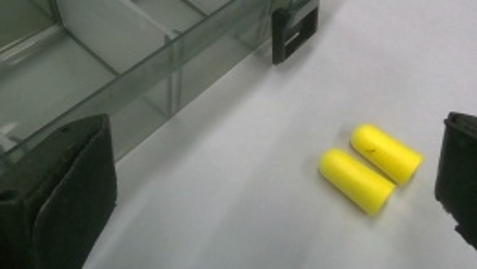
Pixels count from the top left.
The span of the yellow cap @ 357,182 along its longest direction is 0.023 m.
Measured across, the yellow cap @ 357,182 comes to 0.011 m.
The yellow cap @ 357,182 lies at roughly 0.128 m from the camera.
